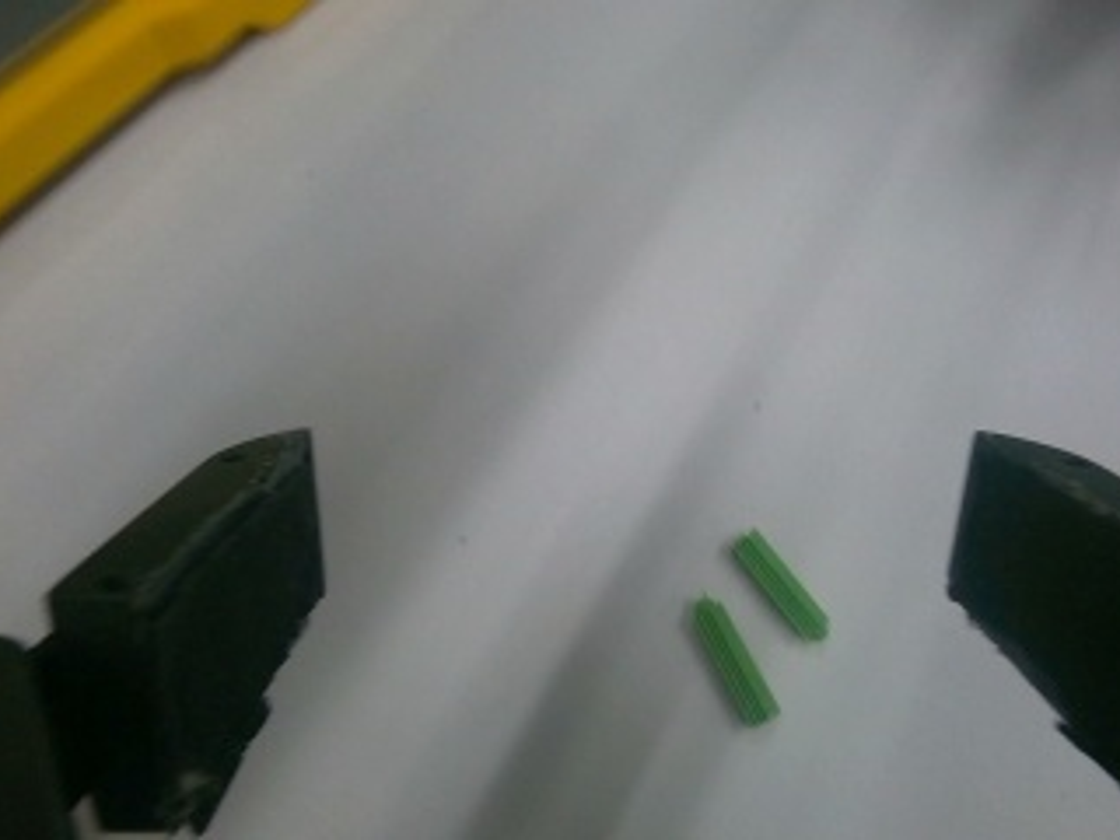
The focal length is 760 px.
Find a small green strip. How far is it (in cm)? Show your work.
Position in the image: (722, 642)
Edges: (700, 603), (765, 723)
Span in pixels = √((765 − 700)² + (723 − 603)²) = 136 px
True span ≈ 2.5 cm
Distance from the camera = focal length × true span / span in pixels = 760 × 2.5 / 136 = 14.0 cm
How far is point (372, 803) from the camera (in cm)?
13.6
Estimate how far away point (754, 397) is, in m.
0.177
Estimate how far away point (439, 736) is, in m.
0.141
